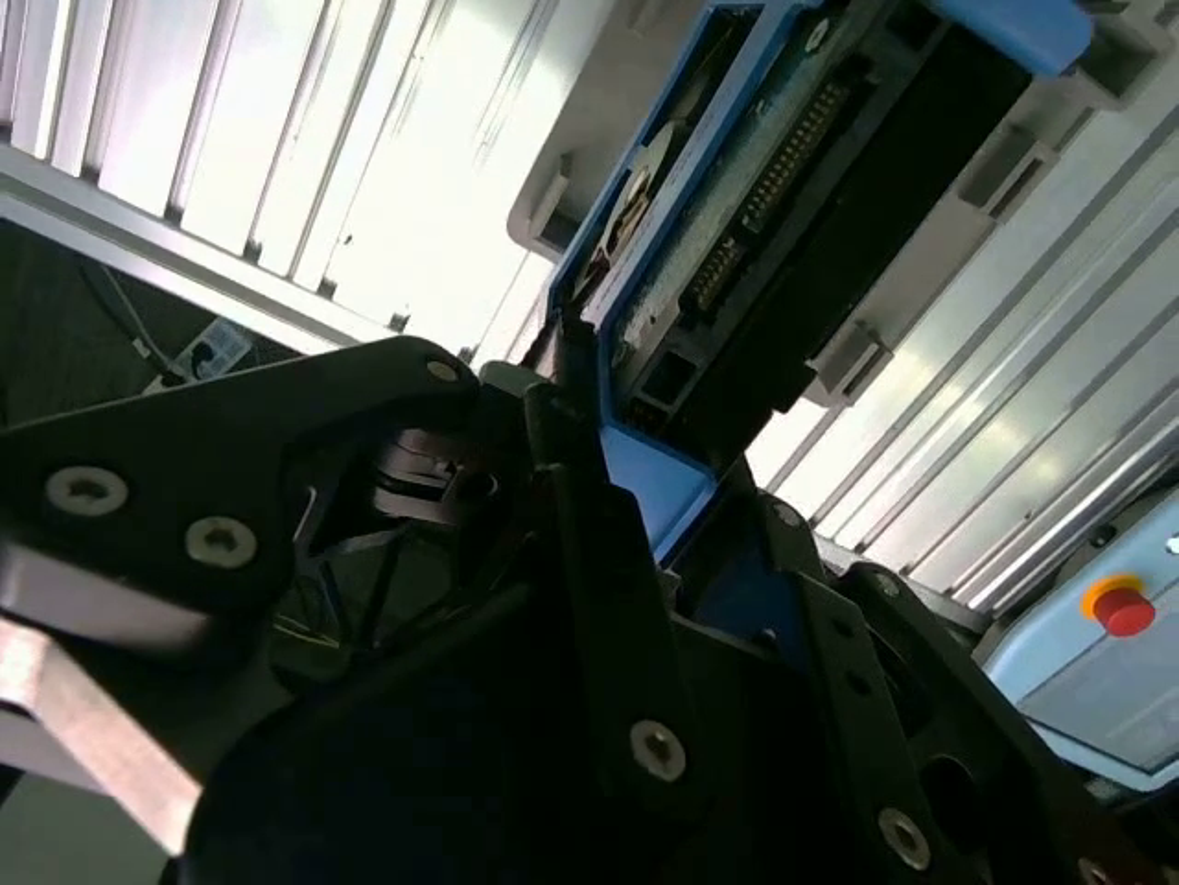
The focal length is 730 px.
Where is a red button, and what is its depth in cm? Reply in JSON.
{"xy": [1124, 609], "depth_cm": 42.3}
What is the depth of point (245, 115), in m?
0.338
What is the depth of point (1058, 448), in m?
0.435
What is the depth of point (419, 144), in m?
0.345
